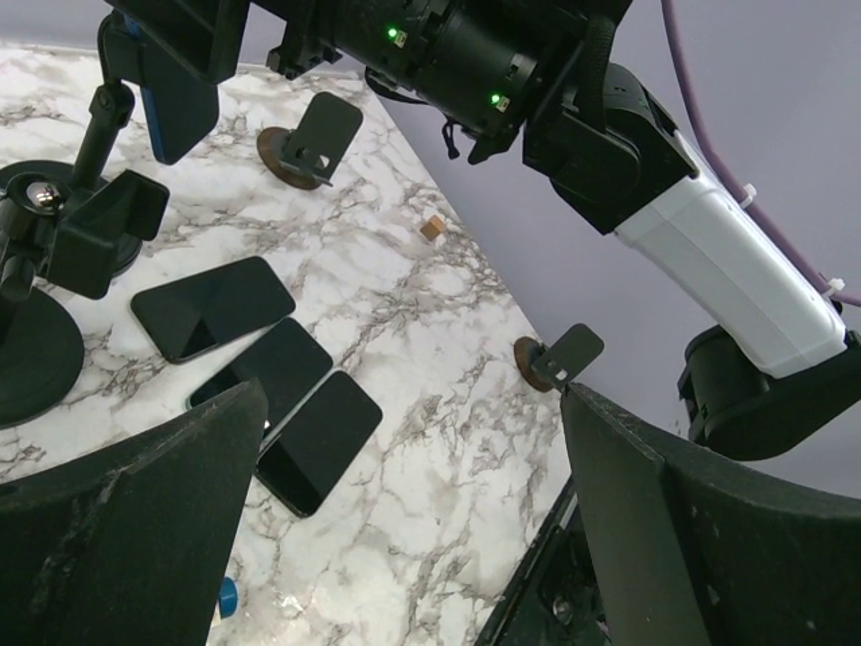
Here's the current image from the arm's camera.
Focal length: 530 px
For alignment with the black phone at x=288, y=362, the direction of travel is left.
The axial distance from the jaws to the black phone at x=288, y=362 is twenty-two centimetres.
